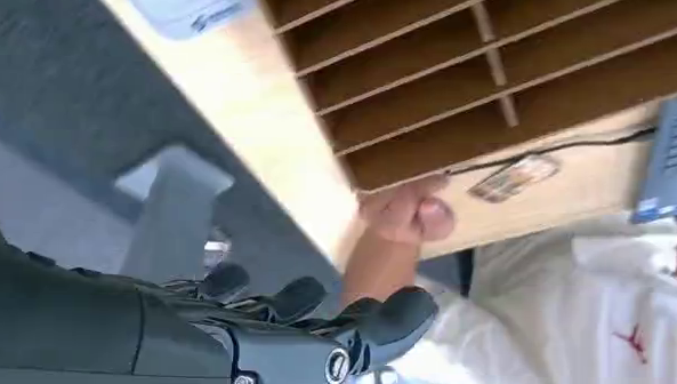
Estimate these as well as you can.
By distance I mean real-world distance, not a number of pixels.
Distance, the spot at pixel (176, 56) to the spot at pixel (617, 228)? 67.4 centimeters
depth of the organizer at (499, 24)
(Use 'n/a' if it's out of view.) 26.4 centimeters
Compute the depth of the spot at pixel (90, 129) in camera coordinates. 147.4 centimeters
